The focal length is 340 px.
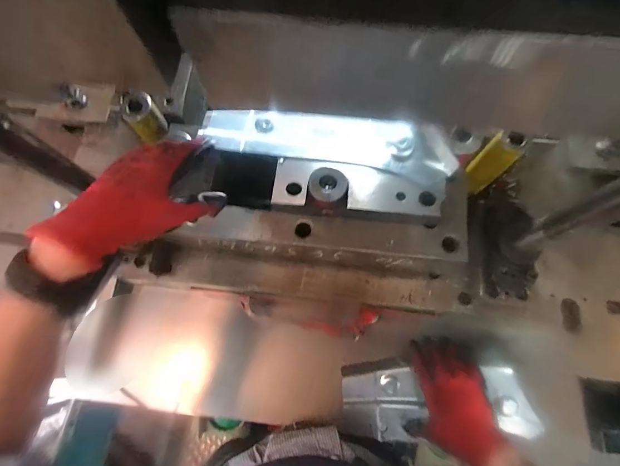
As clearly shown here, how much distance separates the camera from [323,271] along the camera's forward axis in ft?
1.686

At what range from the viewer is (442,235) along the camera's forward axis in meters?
0.422

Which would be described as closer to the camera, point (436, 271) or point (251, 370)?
point (436, 271)

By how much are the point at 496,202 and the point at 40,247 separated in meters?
0.559

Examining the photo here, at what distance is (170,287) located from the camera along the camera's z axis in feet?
2.180

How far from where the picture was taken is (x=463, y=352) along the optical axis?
0.507 metres

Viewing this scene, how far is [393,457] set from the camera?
613mm

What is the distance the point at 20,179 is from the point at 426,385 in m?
0.941

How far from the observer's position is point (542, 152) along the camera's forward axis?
0.673 metres

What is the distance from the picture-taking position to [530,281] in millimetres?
456

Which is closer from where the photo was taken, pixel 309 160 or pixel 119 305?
pixel 309 160

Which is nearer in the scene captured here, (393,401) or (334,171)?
(334,171)

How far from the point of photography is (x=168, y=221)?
1.085 ft

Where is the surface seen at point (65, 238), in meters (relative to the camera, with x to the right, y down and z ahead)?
(-0.204, 0.004, 0.285)

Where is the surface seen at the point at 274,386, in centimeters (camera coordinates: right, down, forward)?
(-7.4, 31.3, 69.9)

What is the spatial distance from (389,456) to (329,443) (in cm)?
23.7

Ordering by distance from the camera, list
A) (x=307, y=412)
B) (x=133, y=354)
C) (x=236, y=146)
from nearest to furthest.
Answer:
(x=236, y=146)
(x=133, y=354)
(x=307, y=412)

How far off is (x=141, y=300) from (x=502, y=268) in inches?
24.21

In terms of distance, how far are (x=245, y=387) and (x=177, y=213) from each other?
0.469m

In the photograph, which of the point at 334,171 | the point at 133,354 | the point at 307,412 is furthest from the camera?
the point at 307,412

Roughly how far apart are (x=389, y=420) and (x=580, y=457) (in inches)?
36.97

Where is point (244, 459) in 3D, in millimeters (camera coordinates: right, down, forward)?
(-88, 304, 458)

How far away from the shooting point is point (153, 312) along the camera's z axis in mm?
653
